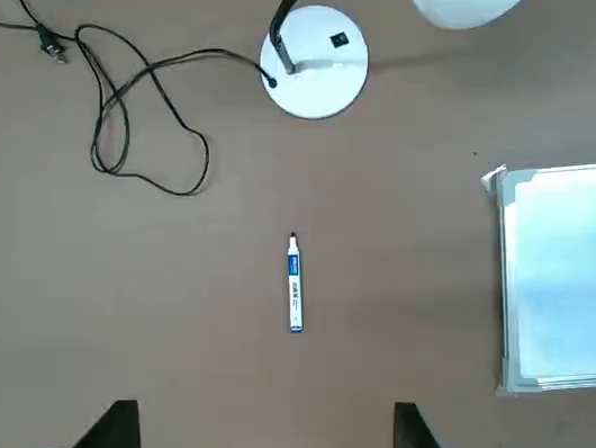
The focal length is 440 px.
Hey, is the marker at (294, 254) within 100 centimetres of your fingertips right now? yes
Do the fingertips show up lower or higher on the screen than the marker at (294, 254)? lower
